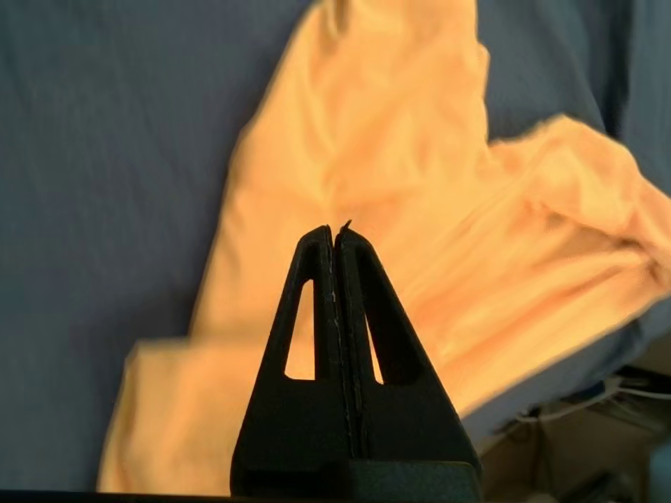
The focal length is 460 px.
Prompt: Give me the range from the camera to the surface at column 212, row 443.
Response: 19.6 centimetres

Prompt: Checking: how far is the surface at column 470, row 271 from my camera right now?
Response: 29.6 centimetres

Prompt: is the surface at column 607, row 237 nearer to camera compared to the surface at column 615, row 439
Response: yes

Prompt: How far is the surface at column 187, row 184 from where the picture was taken?
Response: 20.2 centimetres

Prompt: Estimate the camera's range to the surface at column 523, row 251.
Response: 33.5 centimetres

Prompt: Could you estimate how far the surface at column 535, row 165 is from the camera?
Response: 32.1 centimetres

Prompt: Say how far the surface at column 615, row 439 is from the surface at column 535, row 165.
Response: 124.7 centimetres

